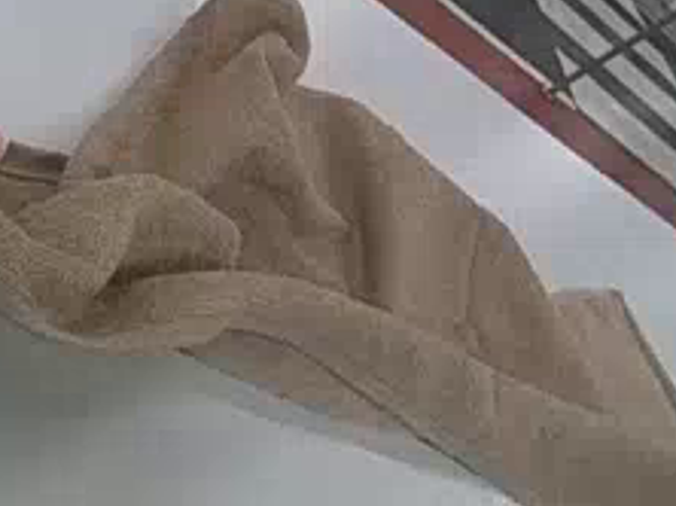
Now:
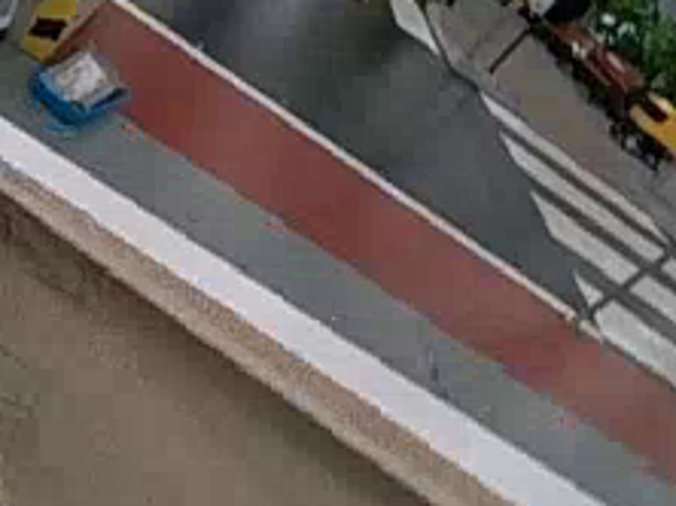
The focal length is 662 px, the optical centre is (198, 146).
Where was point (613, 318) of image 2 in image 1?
[586, 90]
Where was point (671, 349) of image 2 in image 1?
[633, 120]
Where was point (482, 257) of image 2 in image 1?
[470, 27]
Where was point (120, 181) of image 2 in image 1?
out of view
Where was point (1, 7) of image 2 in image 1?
out of view
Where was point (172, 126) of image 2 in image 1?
out of view
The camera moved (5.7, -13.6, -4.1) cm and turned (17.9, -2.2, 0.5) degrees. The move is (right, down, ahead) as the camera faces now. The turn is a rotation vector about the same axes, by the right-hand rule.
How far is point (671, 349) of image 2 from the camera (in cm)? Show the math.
Match in image 1: (633, 120)
Lens distortion: too large to triangulate
Depth by eye ~ 367.8 cm
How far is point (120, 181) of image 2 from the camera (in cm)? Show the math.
Match in image 1: out of view, so can't triangulate
Depth by eye ~ 212.0 cm
